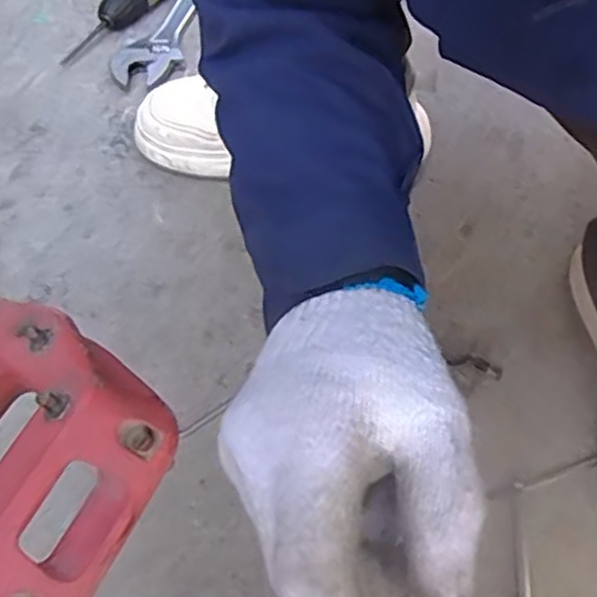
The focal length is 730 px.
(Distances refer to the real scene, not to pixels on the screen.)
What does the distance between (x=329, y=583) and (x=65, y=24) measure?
28.56 inches

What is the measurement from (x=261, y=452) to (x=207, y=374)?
356 millimetres

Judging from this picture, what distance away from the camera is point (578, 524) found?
56.4cm

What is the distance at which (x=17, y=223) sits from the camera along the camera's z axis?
0.674 metres

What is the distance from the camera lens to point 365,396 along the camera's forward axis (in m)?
0.271

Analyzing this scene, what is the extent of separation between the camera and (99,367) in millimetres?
152

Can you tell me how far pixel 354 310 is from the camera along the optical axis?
30.6 centimetres

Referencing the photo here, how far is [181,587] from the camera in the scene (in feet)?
1.809

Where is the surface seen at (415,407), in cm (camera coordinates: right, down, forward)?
(4.4, 3.9, 27.8)

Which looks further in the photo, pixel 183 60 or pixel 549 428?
pixel 183 60

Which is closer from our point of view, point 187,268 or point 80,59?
point 187,268

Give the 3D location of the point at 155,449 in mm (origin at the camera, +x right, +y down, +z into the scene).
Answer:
(-28, 29, 148)

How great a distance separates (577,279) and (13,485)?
0.587 m

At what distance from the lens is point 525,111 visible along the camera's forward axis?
0.732 metres

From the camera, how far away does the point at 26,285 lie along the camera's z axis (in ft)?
2.129

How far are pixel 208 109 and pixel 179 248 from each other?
13.0cm

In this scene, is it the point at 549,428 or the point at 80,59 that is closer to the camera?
the point at 549,428

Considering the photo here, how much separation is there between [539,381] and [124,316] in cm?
35.1

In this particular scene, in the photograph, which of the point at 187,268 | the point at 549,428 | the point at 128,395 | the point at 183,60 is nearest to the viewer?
the point at 128,395

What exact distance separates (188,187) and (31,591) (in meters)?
0.577

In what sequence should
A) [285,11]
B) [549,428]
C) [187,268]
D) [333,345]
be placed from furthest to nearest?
1. [187,268]
2. [549,428]
3. [285,11]
4. [333,345]

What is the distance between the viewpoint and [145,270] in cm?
65.3

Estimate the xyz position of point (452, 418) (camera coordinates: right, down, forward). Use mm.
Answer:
(58, 44, 282)
